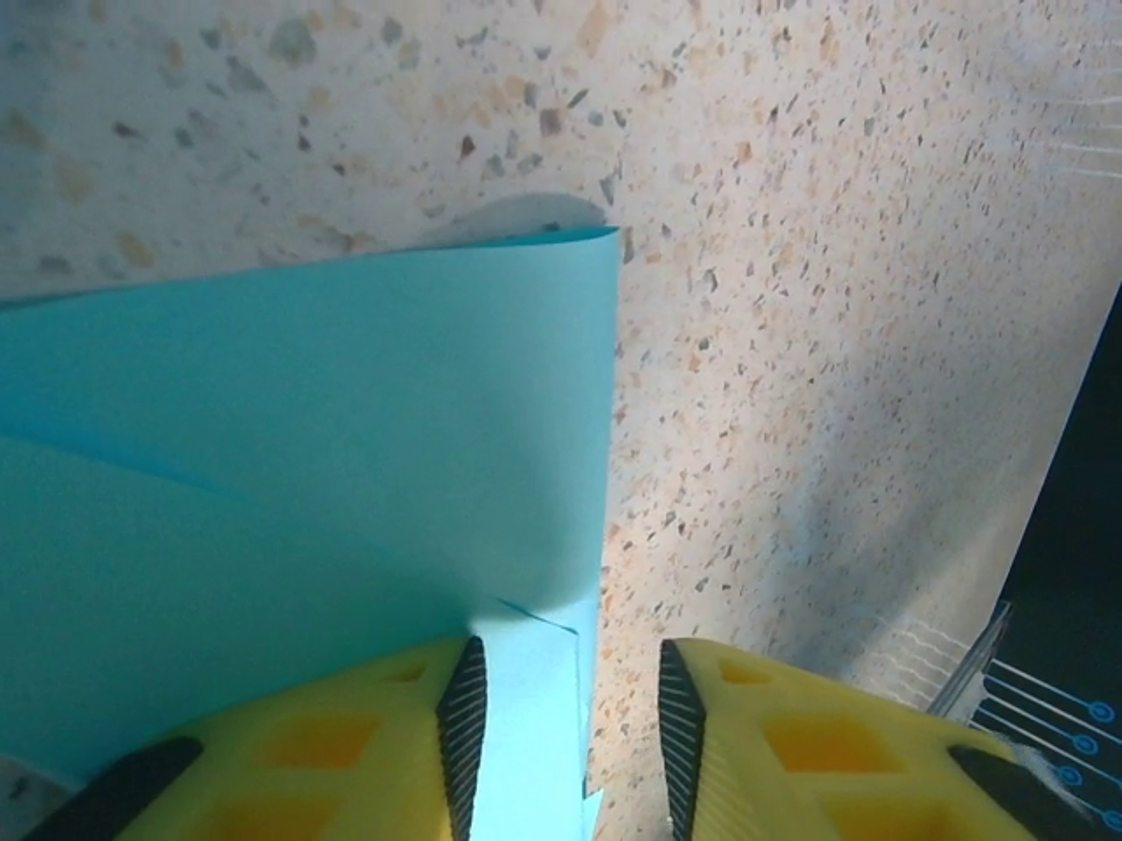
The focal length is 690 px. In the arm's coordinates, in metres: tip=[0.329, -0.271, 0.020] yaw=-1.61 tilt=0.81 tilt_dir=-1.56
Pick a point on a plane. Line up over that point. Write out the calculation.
Plane: at (351, 456)
Going straight down, the gripper lands at: (519, 633)
Gap right in the image ≈ -0.021 m
Gap up in the image ≈ 0.037 m
Image right, in the arm's axes = (cos(yaw), sin(yaw)) = (cos(-1.61), sin(-1.61)) = (-0.039, -0.999)
Image up, in the arm's axes = (-sin(yaw), cos(yaw)) = (0.999, -0.039)
Move = gap right × image right + gap up × image up = -0.021 × (-0.039, -0.999) + 0.037 × (0.999, -0.039) = (0.038, 0.020) m
Goal = tip + move = (0.329, -0.271) + (0.038, 0.020) = (0.367, -0.251) m
Distance to move = √(0.038² + 0.020²) = 0.043 m
Lined up before the move (within 0.02 m)? 0.043 ≥ 0.02, so no
